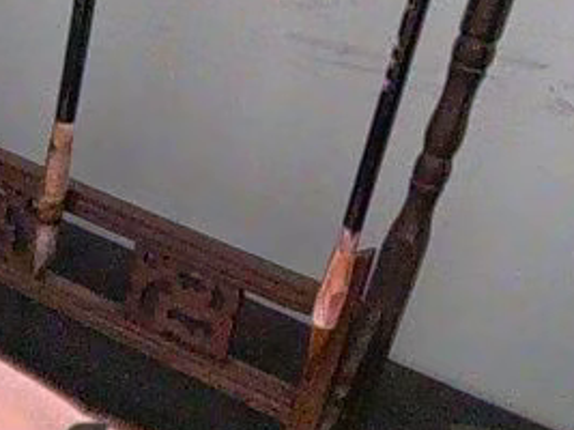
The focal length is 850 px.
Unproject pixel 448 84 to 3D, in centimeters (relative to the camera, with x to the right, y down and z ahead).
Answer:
(5.1, -4.1, 27.0)

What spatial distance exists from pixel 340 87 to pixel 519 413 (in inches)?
8.02

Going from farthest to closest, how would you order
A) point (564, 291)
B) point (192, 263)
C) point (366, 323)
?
1. point (564, 291)
2. point (192, 263)
3. point (366, 323)

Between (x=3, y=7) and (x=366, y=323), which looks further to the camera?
(x=3, y=7)

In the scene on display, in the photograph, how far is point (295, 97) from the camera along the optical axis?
0.470m

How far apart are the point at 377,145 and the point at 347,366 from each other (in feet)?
0.254

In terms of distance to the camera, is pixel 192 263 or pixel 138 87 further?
pixel 138 87

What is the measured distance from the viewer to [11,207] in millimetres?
356

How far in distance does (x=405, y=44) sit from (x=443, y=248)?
21.8 centimetres

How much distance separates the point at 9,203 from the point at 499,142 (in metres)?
0.241

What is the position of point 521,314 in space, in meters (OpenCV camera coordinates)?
(0.123, 0.053, 0.457)

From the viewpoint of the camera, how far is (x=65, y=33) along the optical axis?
51.7 centimetres

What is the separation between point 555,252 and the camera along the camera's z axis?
440 mm

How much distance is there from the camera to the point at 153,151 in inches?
20.32

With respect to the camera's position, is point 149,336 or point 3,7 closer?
point 149,336

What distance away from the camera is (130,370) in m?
0.407

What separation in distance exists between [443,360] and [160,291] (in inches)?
8.01

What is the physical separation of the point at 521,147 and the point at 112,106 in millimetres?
244

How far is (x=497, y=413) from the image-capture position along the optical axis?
0.459 meters

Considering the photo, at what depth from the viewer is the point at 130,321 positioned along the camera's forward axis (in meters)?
0.345

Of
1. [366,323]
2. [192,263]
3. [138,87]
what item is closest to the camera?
[366,323]

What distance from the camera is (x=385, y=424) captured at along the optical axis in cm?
43.0

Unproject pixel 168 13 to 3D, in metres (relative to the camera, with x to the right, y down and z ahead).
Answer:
(-0.069, -0.117, 0.485)
